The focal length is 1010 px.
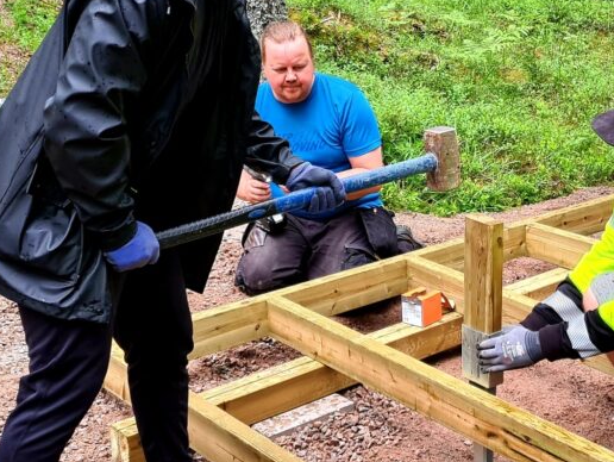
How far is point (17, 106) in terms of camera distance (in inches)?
97.8

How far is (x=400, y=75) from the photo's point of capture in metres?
9.03

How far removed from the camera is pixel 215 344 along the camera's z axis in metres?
4.33

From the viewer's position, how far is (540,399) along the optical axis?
13.4 ft

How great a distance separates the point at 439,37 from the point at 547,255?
5.53 m

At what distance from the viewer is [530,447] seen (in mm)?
3195

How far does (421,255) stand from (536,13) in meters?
7.13

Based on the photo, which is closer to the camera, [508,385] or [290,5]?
[508,385]

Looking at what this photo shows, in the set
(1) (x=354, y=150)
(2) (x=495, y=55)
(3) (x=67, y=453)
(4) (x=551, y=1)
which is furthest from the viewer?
(4) (x=551, y=1)

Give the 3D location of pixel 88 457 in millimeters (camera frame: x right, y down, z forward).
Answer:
(-780, 817, 3838)

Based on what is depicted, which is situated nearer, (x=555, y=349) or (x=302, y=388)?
(x=555, y=349)

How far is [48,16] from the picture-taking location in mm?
9944

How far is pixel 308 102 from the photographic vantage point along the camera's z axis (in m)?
4.67

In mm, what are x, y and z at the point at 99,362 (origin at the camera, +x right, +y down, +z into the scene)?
(-514, 327, 2643)

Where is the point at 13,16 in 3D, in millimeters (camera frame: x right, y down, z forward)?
(-2723, -2016, 9781)

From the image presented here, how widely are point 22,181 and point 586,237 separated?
324 cm

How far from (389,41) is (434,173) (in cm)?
626

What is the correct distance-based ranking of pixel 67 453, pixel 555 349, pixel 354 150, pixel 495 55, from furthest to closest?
pixel 495 55
pixel 354 150
pixel 67 453
pixel 555 349

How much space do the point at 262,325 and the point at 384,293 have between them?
2.39 ft

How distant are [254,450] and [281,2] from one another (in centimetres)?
585

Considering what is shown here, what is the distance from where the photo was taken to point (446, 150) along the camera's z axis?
12.4ft

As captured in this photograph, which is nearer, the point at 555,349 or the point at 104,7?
the point at 104,7

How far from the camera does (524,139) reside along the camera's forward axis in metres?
7.35
